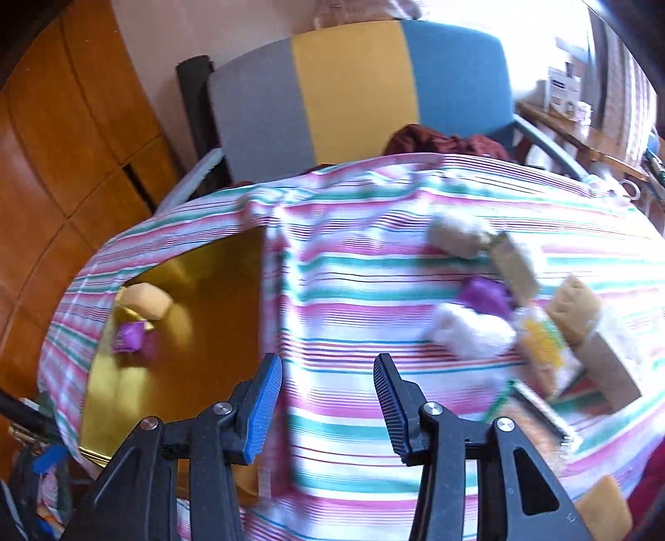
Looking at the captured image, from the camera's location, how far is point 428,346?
0.696ft

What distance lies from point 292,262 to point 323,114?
694mm

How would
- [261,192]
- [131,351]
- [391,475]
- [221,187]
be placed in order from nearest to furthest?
1. [391,475]
2. [131,351]
3. [261,192]
4. [221,187]

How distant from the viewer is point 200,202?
0.465 m

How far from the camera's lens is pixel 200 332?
0.277m

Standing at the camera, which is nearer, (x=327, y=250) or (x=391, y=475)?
(x=391, y=475)

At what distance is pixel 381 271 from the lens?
273 mm

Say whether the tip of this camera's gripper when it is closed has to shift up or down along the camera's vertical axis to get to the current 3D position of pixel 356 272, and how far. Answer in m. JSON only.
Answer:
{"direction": "up", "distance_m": 0.056}

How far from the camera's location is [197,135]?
0.864 metres

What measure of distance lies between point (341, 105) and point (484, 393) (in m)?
0.865

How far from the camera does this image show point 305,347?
0.769 feet

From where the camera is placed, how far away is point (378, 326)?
9.22 inches

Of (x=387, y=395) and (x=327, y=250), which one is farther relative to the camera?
(x=327, y=250)

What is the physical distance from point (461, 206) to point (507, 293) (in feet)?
0.562

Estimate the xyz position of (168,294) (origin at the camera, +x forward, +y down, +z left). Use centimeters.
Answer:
(33.4, 0.6, 24.1)

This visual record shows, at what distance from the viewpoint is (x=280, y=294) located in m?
0.266

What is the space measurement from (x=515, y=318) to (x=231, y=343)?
0.287 metres

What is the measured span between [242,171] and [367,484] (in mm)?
1054

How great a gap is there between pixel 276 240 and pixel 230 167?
0.801 meters

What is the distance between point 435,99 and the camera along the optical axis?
1.965ft

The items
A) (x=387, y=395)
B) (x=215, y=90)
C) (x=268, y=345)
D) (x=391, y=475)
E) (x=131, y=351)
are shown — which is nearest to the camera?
(x=387, y=395)

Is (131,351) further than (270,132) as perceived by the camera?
No

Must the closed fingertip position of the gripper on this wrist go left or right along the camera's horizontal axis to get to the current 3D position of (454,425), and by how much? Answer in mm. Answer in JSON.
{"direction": "right", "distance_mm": 39}

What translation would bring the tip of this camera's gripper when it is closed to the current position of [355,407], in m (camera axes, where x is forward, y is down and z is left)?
(0.062, 0.059, -0.022)

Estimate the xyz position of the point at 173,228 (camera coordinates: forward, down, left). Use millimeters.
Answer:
(466, -133, 332)

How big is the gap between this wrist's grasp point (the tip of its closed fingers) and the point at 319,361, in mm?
98

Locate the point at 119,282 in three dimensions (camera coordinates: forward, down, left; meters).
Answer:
(0.418, -0.017, 0.449)
